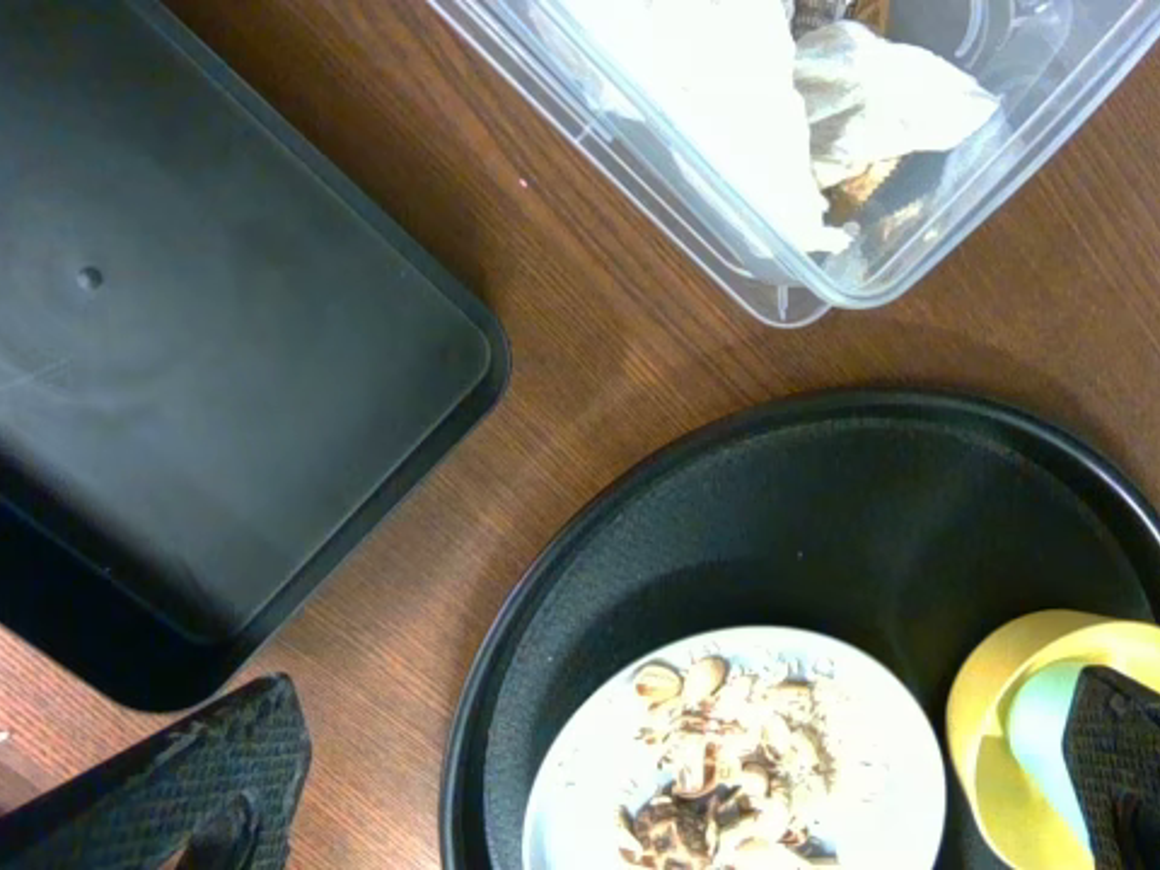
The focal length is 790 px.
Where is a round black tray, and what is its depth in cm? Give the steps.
Location: (888, 518)
Opposite edges: (468, 686), (1141, 497)
Apparent span = √((1141 − 468)² + (686 − 497)²) = 699 px
Actual span ≈ 30.4 cm
Distance = focal length × actual span ÷ apparent span = 790 × 30.4 ÷ 699 = 34.4 cm
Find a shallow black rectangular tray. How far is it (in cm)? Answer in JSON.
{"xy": [211, 358], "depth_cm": 29.1}
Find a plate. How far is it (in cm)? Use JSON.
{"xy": [880, 825], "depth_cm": 36.4}
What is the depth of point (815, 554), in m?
0.34
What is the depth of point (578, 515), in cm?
31.8
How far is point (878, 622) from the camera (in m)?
0.35
